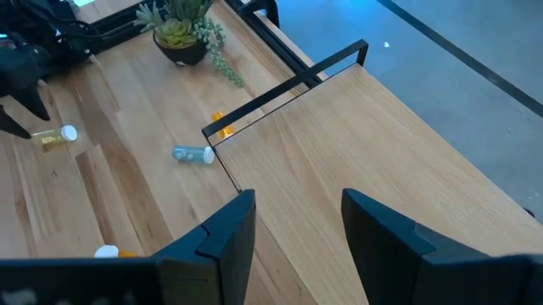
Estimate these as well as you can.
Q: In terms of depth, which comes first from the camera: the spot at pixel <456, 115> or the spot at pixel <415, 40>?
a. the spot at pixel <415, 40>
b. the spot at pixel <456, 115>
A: b.
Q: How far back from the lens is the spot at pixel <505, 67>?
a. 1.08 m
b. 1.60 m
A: b.
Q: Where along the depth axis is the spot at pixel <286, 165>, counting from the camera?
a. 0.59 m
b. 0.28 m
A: b.
